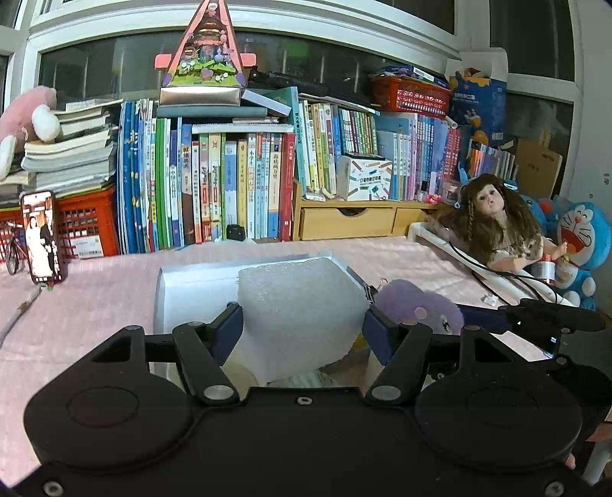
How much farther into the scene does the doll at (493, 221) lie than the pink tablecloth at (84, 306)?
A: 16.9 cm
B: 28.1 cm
A: 16.9 cm
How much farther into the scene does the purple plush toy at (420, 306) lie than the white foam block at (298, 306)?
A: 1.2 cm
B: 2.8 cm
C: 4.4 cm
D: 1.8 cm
C: 4.4 cm
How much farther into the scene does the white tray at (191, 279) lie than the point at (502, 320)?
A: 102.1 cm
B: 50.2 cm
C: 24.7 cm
C: 24.7 cm
